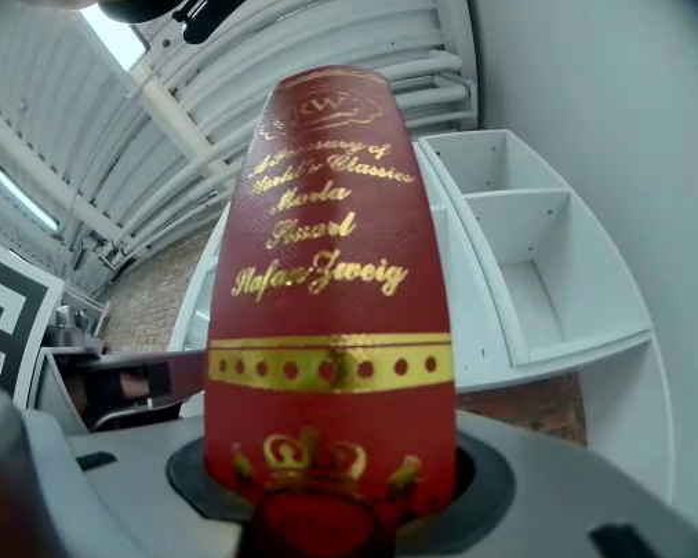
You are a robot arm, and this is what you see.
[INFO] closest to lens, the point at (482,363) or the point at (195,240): The point at (482,363).
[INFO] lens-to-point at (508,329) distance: 236 mm.
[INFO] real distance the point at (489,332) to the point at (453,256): 188 mm.
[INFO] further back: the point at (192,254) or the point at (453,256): The point at (192,254).
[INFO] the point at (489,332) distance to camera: 260 mm.
